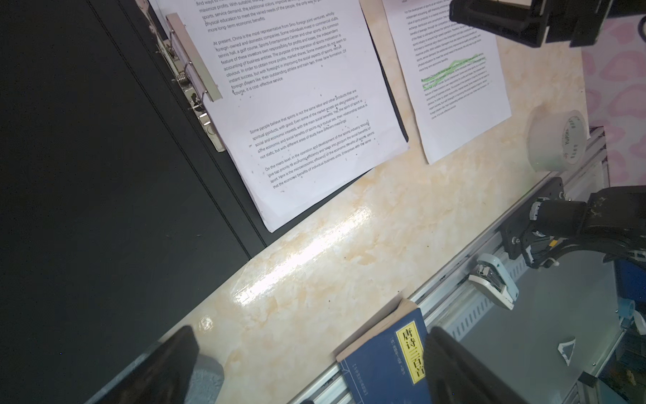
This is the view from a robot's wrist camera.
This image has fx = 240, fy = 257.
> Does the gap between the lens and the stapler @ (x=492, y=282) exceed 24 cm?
Yes.
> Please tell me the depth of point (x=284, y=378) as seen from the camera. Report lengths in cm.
28.3
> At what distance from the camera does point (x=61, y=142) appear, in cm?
17.9
